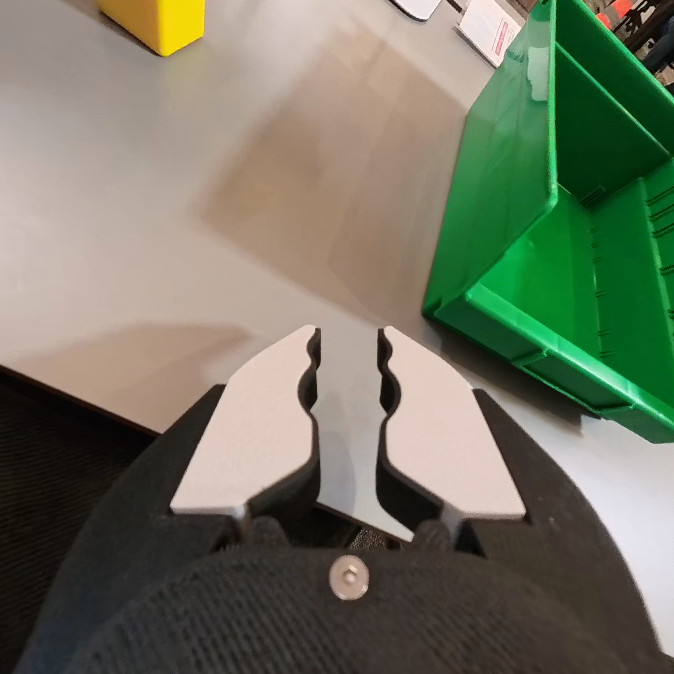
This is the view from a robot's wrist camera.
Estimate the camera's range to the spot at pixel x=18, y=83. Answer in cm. 16.7 centimetres
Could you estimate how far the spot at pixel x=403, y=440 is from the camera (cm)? 7.7 centimetres
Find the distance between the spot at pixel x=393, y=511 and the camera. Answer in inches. 2.9 inches
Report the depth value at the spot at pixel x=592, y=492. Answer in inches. 8.8 inches
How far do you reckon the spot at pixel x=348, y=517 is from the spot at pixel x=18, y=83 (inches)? 10.1 inches
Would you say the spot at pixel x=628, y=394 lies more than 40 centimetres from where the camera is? No
